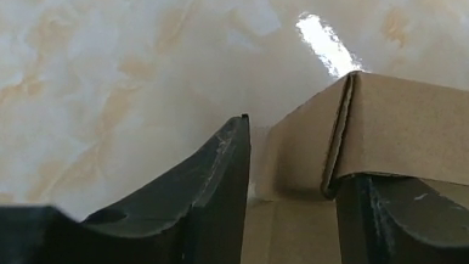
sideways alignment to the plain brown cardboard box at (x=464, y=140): right: 3.8cm
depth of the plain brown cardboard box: 10.3cm
